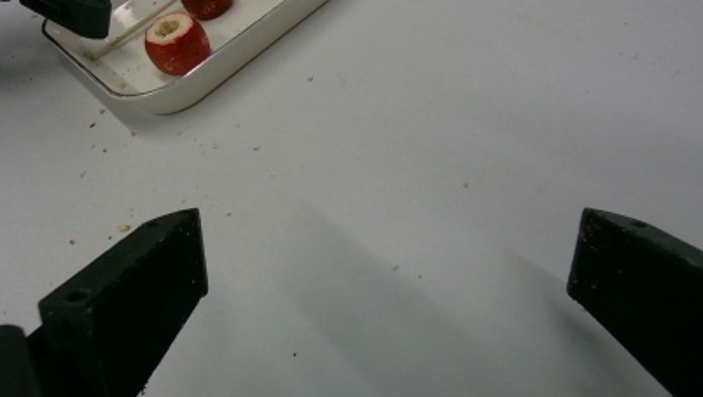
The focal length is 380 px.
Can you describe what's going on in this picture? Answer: A pair of black gripper fingers reaches in from the lower left and lower right over a pale, mostly bare surface scattered with crumbs. At the top left is part of a white tray with a dark rim, holding a thin stick and two round red items, one with a pale top. Another dark object pokes in at the top left corner.
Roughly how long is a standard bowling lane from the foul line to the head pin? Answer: About 18 metres (60 feet)
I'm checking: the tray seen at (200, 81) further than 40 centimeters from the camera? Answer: no
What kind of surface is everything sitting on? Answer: It's a plain, pale surface, like a white tabletop, with small crumbs on it.
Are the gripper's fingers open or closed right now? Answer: Open, spread wide apart
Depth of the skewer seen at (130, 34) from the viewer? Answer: 23.1 centimeters
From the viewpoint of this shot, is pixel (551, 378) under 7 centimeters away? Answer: no
